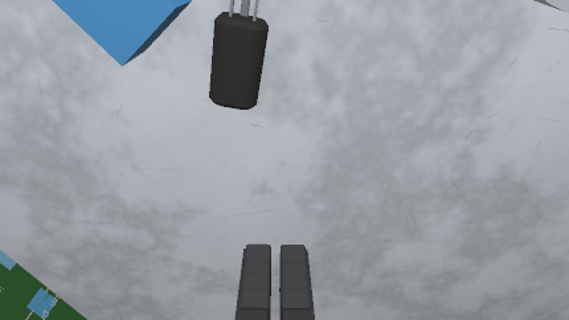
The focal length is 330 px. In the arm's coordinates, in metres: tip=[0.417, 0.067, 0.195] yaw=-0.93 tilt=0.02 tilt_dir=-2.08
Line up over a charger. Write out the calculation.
Charger: at (238, 53)
Spot straight below the gripper: (275, 128)
Offset right in the image ≈ -0.020 m
Offset up in the image ≈ 0.057 m
Image right, in the arm's axes = (cos(yaw), sin(yaw)) = (cos(-0.93), sin(-0.93)) = (0.598, -0.802)
Image up, in the arm's axes = (-sin(yaw), cos(yaw)) = (0.802, 0.598)
Move = offset right × image right + offset up × image up = -0.020 × (0.598, -0.802) + 0.057 × (0.802, 0.598) = (0.034, 0.050) m
New position = tip + move = (0.417, 0.067) + (0.034, 0.050) = (0.451, 0.117) m
Distance to move = √(0.034² + 0.050²) = 0.060 m
Lined up before the move (within 0.02 m)? 0.060 ≥ 0.02, so no
